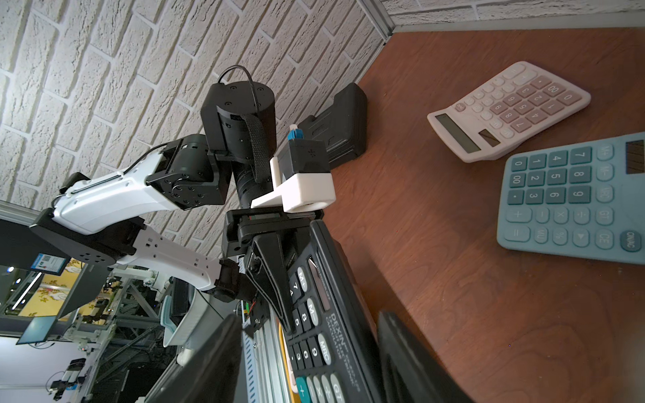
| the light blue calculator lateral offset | right: 11 in |
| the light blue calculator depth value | 9 in |
